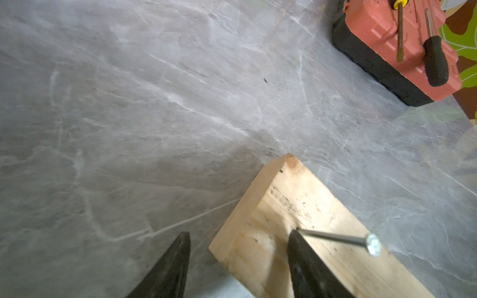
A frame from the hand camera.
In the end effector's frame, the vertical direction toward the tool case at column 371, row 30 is up.
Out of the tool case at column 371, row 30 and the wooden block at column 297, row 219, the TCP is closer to the wooden block.
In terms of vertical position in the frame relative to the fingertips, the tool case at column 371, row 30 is further up.
